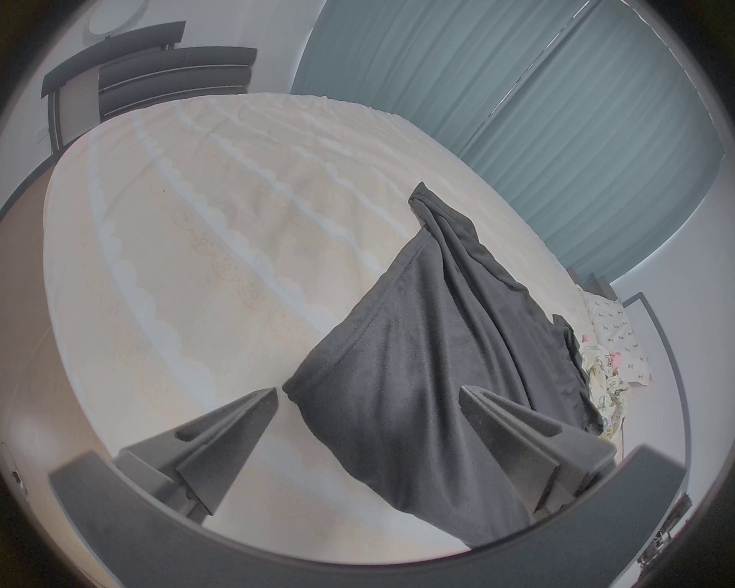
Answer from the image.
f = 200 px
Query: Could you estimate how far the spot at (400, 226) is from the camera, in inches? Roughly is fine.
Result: approx. 9 in
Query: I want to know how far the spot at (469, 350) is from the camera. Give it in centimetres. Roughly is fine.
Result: approx. 17 cm
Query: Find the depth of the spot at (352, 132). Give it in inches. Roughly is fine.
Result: approx. 14 in
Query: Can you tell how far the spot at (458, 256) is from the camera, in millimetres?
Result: approx. 233 mm
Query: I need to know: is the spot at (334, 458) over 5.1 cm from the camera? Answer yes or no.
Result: yes
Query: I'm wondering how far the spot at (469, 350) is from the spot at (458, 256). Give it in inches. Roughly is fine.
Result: approx. 5 in
